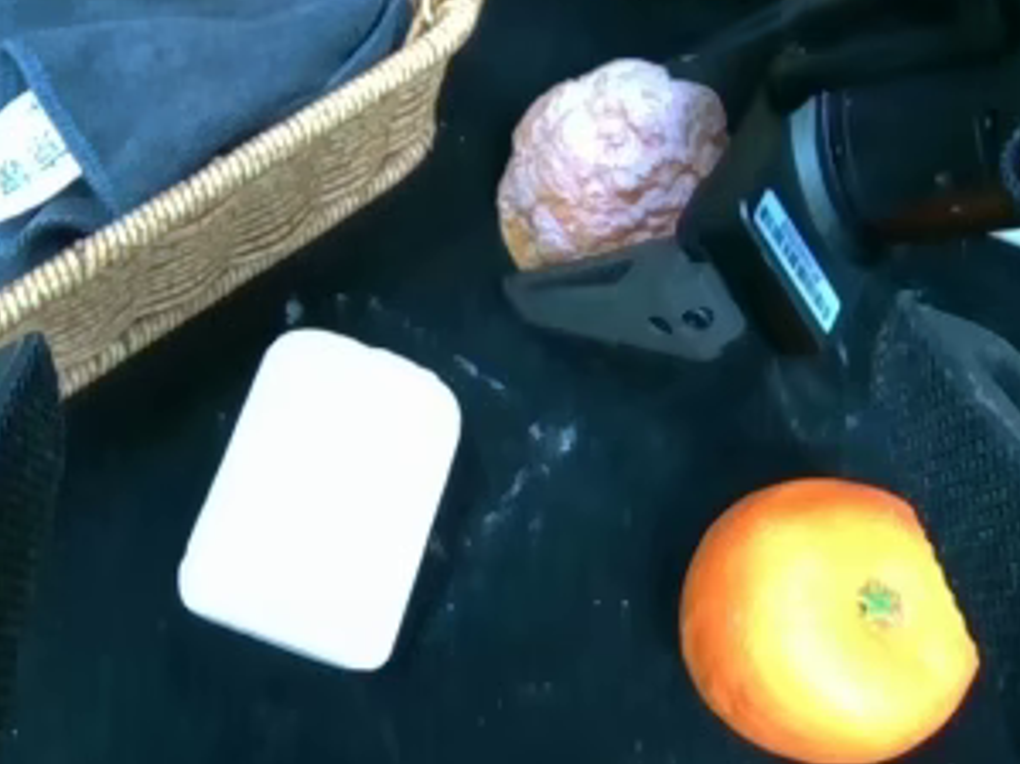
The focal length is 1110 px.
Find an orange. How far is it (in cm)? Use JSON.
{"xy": [827, 649], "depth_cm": 26.8}
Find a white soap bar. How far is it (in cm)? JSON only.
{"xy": [318, 513], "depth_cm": 29.4}
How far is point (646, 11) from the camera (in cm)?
39.9
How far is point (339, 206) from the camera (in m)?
0.339
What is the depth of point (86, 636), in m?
0.295
